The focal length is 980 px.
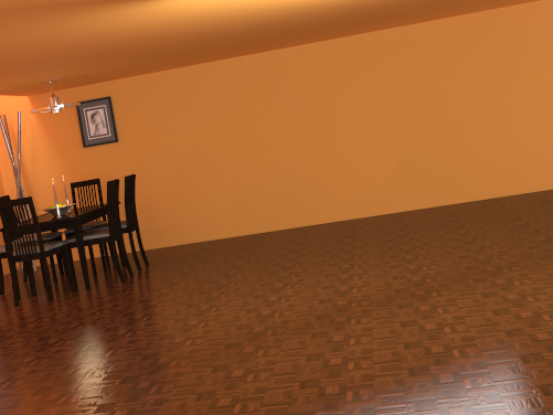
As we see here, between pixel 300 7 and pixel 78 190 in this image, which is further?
pixel 78 190

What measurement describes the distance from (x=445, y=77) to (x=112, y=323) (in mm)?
4636

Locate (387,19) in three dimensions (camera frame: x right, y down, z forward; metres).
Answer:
(0.91, -1.56, 8.18)

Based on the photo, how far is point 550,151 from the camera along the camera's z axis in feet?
30.3

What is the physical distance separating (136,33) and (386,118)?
12.8 ft

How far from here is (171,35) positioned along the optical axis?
6.41m

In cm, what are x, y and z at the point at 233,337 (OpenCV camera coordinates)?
(-22, 66, 498)

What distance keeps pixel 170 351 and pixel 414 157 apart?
196 inches

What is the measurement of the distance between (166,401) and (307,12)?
336 centimetres

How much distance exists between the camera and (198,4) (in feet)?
16.8

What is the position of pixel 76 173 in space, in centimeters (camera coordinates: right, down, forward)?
(-200, -34, 965)

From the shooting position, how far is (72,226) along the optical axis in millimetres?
7455

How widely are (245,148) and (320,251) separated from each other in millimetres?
2164

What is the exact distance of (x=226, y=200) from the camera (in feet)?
31.3

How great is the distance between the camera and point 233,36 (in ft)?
23.9

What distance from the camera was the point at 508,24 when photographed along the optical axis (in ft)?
30.0

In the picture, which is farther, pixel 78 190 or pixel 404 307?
pixel 78 190

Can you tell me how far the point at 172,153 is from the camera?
9.54 meters

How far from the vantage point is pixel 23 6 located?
4115 mm

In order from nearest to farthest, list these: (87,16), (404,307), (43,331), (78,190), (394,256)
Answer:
(87,16) → (404,307) → (43,331) → (394,256) → (78,190)

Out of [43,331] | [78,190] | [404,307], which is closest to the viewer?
[404,307]

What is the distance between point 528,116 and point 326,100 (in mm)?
1834

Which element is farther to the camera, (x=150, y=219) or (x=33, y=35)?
(x=150, y=219)
